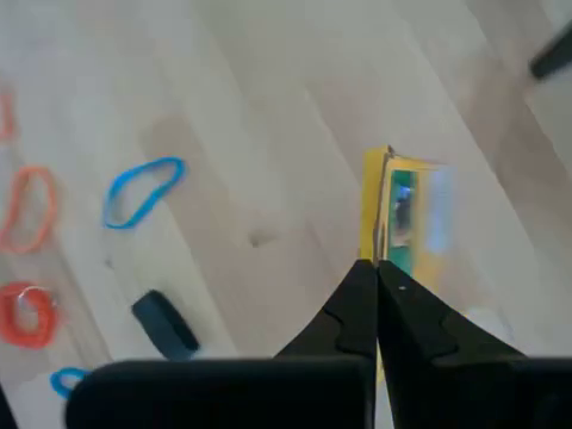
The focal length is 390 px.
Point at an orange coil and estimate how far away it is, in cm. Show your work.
Location: (29, 171)
Endpoints: (20, 252), (42, 167)
Span in the image = √((42 - 20)² + (252 - 167)²) = 88 px
True span ≈ 7.2 cm
Distance from the camera = focal length × true span / span in the image = 390 × 7.2 / 88 = 31.9 cm
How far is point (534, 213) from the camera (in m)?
0.28
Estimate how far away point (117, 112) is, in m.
0.32
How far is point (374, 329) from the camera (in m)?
0.07
